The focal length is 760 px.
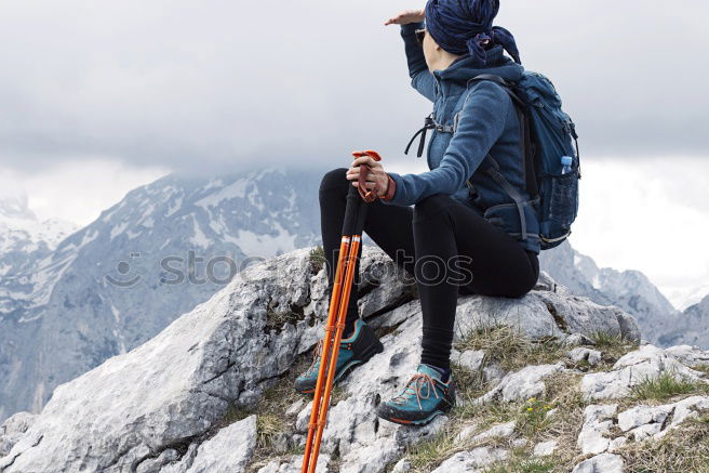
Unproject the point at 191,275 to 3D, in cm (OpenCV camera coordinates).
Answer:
(-253, 60, 1169)

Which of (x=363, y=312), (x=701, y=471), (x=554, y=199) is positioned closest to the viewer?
(x=701, y=471)

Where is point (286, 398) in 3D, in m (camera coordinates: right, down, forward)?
(-0.90, 2.17, 10.10)

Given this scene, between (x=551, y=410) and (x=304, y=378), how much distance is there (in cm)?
311

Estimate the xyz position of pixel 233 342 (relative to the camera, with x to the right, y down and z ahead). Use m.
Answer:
(-1.69, 1.49, 10.55)

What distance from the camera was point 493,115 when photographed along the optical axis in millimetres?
7980

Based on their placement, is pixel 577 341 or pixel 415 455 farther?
pixel 577 341

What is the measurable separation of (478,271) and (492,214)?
2.28ft

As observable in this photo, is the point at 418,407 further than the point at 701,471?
Yes

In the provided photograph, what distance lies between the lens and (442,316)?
324 inches

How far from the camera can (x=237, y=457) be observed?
910 centimetres

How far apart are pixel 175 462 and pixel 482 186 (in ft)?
16.7

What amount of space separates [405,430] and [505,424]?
1.09 m

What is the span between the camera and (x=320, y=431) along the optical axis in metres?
7.23

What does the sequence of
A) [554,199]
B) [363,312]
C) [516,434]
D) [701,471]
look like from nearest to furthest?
[701,471], [516,434], [554,199], [363,312]

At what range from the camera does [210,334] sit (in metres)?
10.5

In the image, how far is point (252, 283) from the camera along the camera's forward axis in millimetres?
11459

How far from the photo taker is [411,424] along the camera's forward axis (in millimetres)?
8145

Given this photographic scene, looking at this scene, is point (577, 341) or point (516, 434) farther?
point (577, 341)

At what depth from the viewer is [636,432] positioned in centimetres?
682

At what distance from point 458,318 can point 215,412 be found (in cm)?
341

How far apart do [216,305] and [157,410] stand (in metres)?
2.07

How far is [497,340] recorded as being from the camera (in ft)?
30.4
